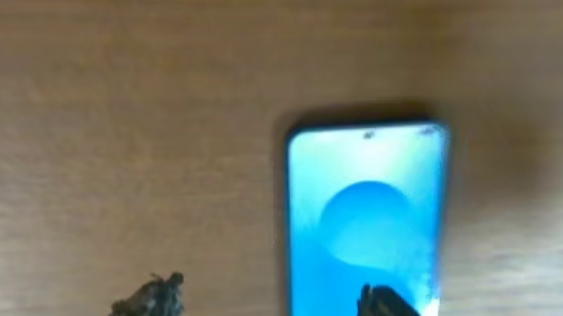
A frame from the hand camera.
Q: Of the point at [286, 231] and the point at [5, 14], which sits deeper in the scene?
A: The point at [286, 231]
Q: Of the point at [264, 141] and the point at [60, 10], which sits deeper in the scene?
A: The point at [264, 141]
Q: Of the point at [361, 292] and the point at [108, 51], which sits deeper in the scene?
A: The point at [361, 292]
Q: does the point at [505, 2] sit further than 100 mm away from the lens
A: Yes
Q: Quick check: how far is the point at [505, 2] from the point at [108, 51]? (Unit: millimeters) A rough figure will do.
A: 171 mm
